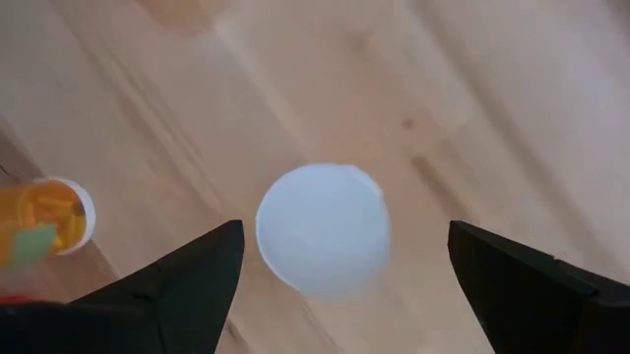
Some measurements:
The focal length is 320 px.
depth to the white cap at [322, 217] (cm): 10.5
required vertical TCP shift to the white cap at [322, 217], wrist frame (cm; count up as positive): +0.7
